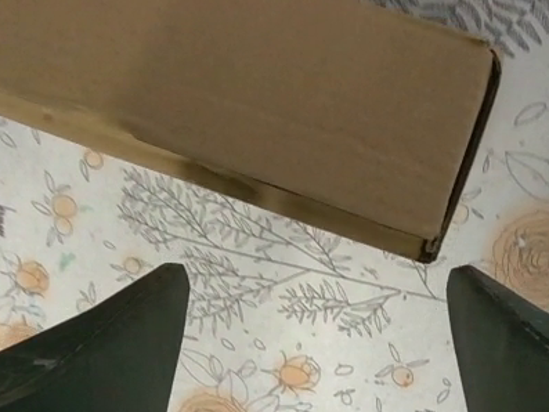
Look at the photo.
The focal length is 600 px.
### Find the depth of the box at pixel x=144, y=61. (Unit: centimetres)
About 12.9 cm.

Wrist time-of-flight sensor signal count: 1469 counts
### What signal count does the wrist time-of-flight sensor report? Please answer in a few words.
1469 counts

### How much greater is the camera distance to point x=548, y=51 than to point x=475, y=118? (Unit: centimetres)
About 9.0 cm.

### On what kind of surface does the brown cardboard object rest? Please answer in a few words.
On a floral-patterned surface

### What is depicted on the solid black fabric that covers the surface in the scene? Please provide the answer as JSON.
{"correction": "The surface is not solid black; it is pale.", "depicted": "flowers, leaves and branches"}

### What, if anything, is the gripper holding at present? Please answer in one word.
Nothing

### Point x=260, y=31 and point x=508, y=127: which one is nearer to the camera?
Point x=260, y=31.

